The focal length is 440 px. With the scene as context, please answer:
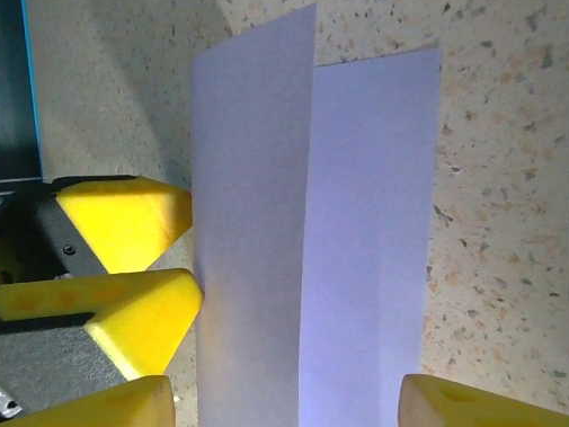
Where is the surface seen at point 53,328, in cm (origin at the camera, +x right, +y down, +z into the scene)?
(-6.3, 3.2, 11.8)

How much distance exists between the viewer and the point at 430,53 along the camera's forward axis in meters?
0.117

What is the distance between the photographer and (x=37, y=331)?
11.8 centimetres

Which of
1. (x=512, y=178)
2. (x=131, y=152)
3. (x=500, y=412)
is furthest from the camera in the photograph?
(x=131, y=152)

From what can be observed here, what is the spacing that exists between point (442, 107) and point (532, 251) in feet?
0.140

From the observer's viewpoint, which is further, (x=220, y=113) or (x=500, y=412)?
(x=220, y=113)

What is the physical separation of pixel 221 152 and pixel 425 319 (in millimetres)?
79

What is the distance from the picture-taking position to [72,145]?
428 millimetres

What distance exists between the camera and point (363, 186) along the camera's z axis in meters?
0.142

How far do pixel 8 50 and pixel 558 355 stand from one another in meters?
0.694

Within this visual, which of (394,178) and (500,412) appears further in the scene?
(394,178)

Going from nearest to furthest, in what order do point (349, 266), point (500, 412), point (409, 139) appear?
point (500, 412)
point (409, 139)
point (349, 266)

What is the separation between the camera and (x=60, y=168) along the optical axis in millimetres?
489

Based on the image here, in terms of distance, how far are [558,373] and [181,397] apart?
9.81 inches

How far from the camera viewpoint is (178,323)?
5.64 inches

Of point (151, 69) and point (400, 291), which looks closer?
point (400, 291)

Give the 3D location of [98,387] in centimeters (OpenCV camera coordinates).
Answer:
(-5.6, 5.2, 12.8)

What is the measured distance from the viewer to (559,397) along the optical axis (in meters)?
0.102

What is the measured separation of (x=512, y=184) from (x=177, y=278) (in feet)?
0.332

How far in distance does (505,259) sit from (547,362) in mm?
26

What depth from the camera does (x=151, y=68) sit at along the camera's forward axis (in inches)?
10.10

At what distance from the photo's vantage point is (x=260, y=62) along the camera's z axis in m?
0.119

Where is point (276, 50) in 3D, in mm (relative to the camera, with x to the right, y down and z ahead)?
(-2, -41, 113)
